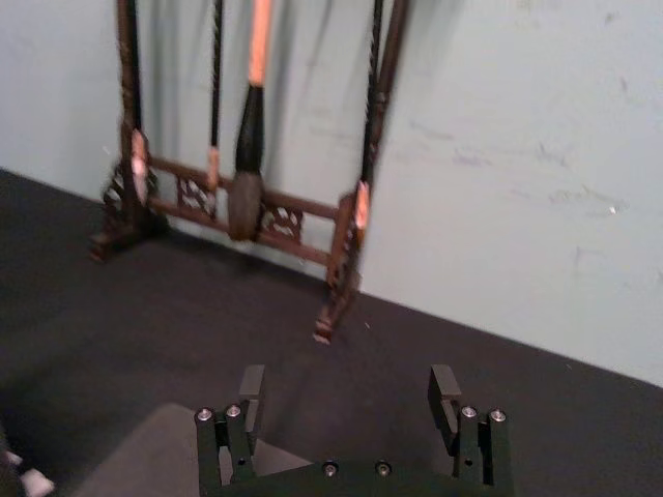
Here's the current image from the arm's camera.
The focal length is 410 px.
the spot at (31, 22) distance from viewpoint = 19.5 inches.
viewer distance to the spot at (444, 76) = 13.2 inches.
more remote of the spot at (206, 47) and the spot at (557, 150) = The spot at (206, 47).
